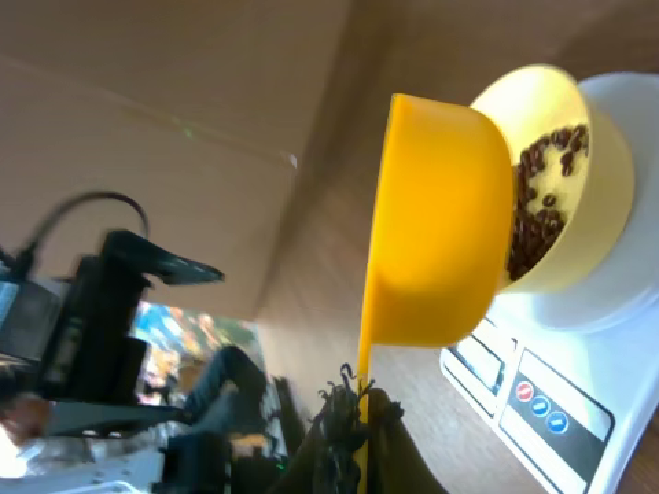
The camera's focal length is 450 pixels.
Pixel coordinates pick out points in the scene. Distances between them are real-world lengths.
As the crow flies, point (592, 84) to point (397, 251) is 8.2 inches.
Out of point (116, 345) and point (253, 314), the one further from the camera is point (253, 314).
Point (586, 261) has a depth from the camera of 7.6 inches.
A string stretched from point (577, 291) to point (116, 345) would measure 11.6 inches.
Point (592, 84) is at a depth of 9.2 inches.
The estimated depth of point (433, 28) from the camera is 21.2 inches.
